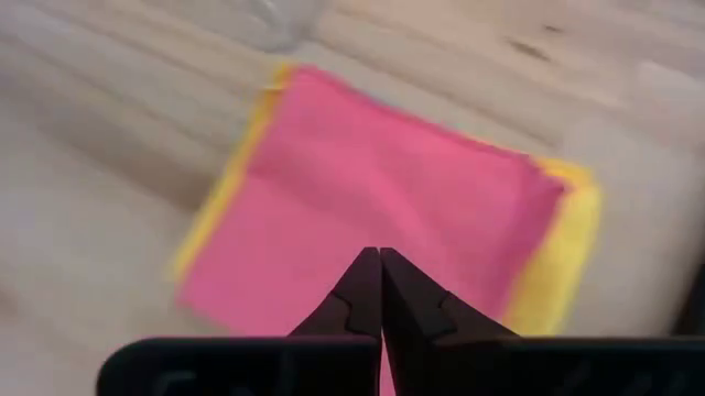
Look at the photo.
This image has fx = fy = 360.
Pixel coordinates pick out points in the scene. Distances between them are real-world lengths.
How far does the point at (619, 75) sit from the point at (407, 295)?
227 mm.
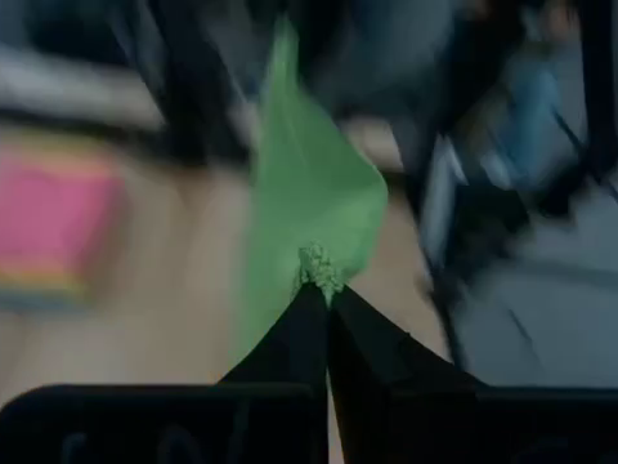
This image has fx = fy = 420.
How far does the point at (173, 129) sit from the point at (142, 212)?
127 mm.
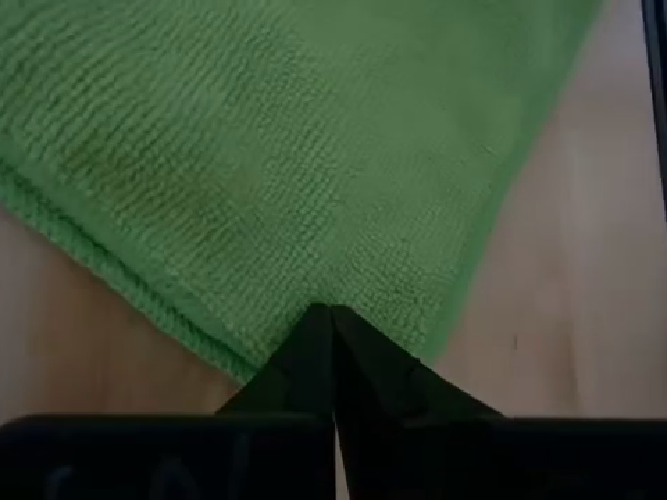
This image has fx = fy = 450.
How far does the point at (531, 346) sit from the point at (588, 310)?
28 mm.
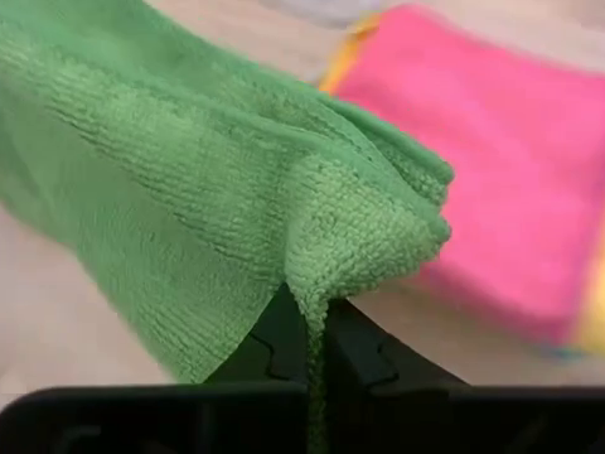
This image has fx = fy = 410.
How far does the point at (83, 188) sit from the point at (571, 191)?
220 mm.
